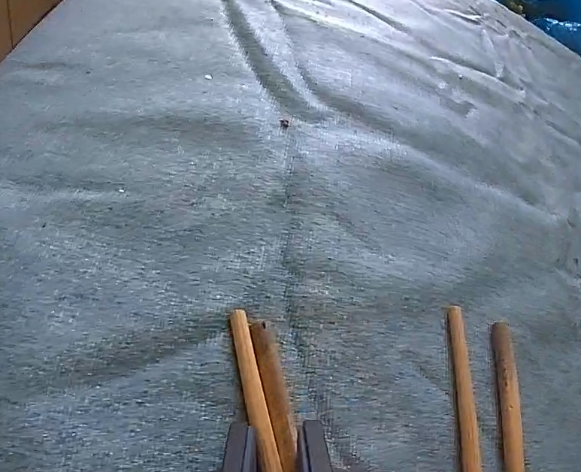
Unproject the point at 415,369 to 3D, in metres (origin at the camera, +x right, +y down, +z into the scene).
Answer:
(0.044, 0.046, 0.153)

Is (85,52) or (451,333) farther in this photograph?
(85,52)

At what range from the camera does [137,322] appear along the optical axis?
132 mm

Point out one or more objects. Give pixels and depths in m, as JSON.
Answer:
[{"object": "blue towel", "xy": [129, 234], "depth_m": 0.148}]

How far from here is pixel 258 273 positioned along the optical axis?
6.10 inches

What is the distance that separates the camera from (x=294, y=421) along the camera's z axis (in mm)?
130

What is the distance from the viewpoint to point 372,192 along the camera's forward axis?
0.634 feet

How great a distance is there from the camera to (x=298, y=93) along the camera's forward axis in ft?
0.709

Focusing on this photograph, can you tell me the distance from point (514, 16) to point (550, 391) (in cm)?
42.0

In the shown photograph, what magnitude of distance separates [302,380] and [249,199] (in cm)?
6.9

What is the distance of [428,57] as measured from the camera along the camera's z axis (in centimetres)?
28.6

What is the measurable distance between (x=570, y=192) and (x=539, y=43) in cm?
24.0

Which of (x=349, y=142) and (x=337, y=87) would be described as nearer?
(x=349, y=142)

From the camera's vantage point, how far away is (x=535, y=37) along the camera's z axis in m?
0.408

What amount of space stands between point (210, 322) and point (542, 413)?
0.457 ft

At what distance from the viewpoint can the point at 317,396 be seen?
137mm

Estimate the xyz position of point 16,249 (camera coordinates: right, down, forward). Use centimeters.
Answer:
(-8.9, 0.1, 13.2)
